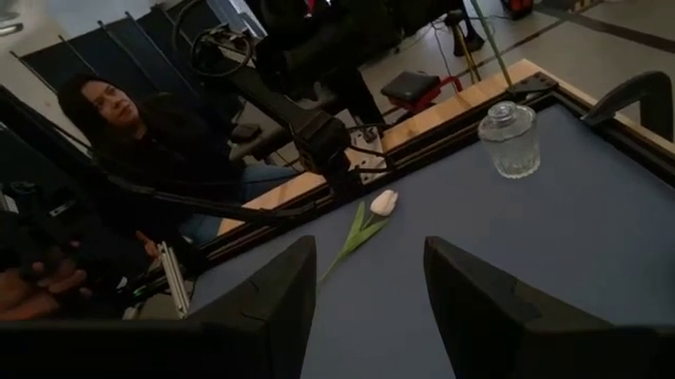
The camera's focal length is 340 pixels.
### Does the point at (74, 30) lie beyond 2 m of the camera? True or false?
true

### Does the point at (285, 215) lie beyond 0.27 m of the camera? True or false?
true

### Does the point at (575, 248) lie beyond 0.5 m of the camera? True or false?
false

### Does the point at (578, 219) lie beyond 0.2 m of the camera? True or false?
true

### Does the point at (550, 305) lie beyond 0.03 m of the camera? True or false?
true

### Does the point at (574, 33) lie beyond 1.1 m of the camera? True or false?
true

